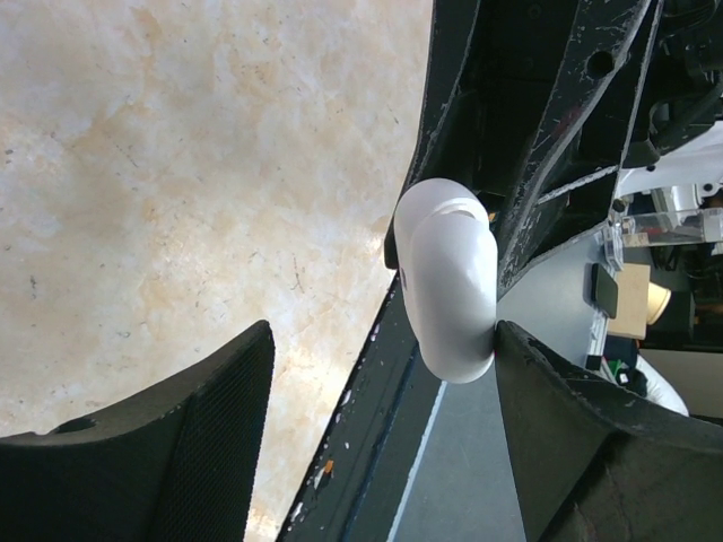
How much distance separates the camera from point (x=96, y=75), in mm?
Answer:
approx. 275 mm
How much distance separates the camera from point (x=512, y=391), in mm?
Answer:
approx. 126 mm
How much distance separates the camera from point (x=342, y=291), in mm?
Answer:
approx. 413 mm
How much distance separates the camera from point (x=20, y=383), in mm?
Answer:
approx. 246 mm
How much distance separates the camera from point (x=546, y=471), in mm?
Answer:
approx. 99 mm
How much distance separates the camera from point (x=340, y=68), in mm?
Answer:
approx. 420 mm
